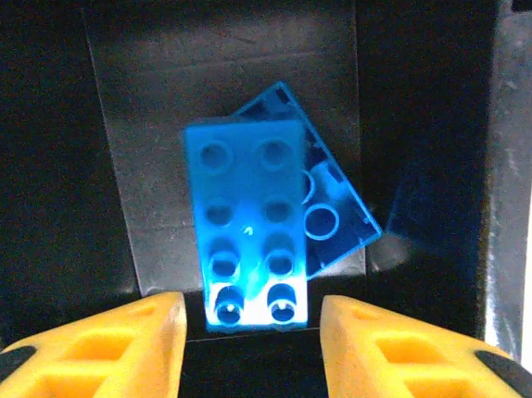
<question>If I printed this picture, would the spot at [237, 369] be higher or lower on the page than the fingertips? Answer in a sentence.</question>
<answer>In the picture, the spot at [237, 369] appears lower than the fingertips.</answer>
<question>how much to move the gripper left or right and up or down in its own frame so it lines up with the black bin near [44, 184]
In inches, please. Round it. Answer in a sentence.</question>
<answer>Aligning the claw with the black bin near [44, 184] in the end effector's frame takes 2 in left and 1 in up.</answer>
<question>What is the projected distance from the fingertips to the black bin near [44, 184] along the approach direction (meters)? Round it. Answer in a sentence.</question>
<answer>Only counting the approach direction, the black bin near [44, 184] is forward of the fingertip plane by 0.02 m.</answer>
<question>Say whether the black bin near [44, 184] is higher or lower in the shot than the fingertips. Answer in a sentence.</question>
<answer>In the shot, the black bin near [44, 184] appears higher than the fingertips.</answer>
